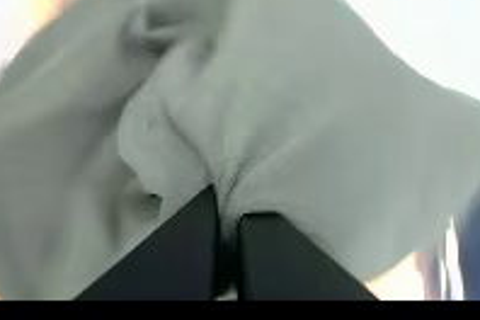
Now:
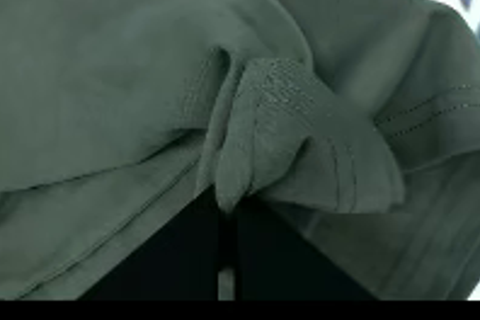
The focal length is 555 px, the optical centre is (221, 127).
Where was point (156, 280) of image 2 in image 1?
on the gripper
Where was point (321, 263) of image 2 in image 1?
on the gripper
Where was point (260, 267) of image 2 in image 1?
on the gripper
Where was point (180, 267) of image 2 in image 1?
on the gripper
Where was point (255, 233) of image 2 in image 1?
on the gripper
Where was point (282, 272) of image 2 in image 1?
on the gripper
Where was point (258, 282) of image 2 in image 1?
on the gripper
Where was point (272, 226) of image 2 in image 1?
on the gripper
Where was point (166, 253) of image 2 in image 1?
on the gripper
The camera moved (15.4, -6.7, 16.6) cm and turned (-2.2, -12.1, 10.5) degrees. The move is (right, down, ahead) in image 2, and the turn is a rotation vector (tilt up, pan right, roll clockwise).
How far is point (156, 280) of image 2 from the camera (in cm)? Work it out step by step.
In image 1: it moves with the camera, so can't triangulate
Depth by eye ≈ 12.9 cm
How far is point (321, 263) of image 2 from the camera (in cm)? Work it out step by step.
In image 1: it moves with the camera, so can't triangulate
Depth by eye ≈ 13.6 cm
